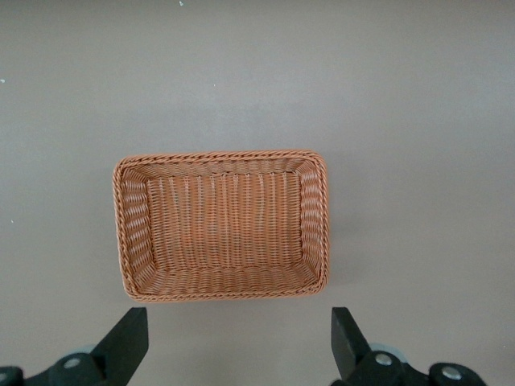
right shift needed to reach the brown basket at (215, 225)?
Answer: No.
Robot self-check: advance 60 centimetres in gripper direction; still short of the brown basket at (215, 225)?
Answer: No.
